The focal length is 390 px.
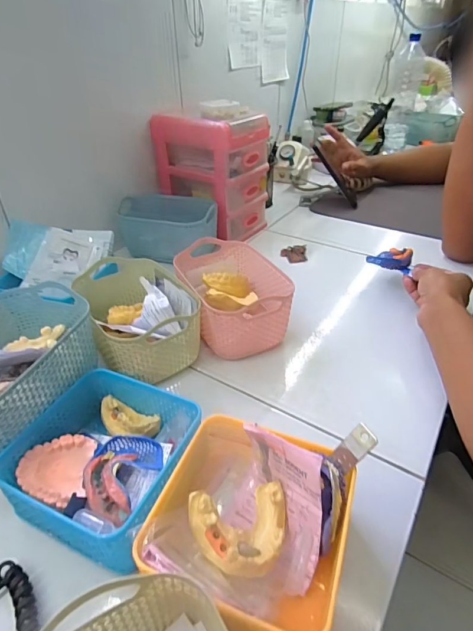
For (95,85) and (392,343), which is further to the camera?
(95,85)

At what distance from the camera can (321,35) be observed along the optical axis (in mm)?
1175

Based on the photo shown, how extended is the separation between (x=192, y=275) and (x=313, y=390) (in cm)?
23.9

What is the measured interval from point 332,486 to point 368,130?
103.0 cm

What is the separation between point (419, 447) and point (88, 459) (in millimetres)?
314

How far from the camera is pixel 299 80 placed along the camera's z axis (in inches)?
41.68

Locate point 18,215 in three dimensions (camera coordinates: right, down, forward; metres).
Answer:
(-0.337, -0.154, 0.602)

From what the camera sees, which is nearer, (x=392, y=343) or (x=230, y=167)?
(x=392, y=343)

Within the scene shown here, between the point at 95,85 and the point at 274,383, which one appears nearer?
the point at 274,383

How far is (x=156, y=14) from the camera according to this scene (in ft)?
2.134

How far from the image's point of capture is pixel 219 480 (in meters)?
0.344

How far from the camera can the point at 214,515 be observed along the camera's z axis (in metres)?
0.279

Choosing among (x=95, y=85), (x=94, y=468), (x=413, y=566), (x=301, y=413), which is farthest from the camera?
(x=413, y=566)

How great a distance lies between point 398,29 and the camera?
1.547 m

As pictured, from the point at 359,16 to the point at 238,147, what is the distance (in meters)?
1.277

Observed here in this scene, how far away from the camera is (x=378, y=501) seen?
0.349 m

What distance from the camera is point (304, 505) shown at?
29.0 cm

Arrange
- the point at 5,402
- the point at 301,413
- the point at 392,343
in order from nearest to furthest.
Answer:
the point at 5,402 < the point at 301,413 < the point at 392,343

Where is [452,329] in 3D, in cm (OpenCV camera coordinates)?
(23.1, 1.5, 41.9)

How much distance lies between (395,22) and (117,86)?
1.410m

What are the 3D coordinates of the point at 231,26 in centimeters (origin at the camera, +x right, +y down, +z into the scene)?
(-1.1, -59.0, 79.5)

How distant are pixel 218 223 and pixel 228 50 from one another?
39.6 cm

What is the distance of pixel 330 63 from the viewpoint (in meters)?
1.232
